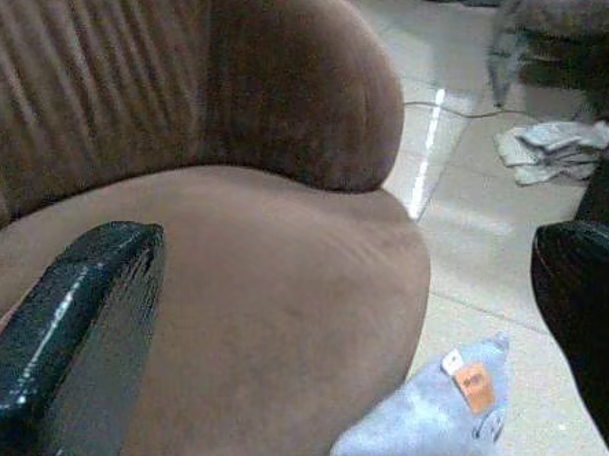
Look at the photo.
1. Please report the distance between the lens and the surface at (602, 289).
8.3 centimeters
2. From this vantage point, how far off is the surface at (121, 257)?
8.2 centimeters
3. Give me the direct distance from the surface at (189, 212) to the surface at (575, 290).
74.4 centimeters
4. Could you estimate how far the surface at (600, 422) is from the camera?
8.9 centimeters
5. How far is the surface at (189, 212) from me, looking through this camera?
80.4 centimeters
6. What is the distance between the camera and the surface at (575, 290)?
9.0 centimeters
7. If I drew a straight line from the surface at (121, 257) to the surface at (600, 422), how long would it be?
7.7 centimeters
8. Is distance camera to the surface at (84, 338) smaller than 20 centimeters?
yes
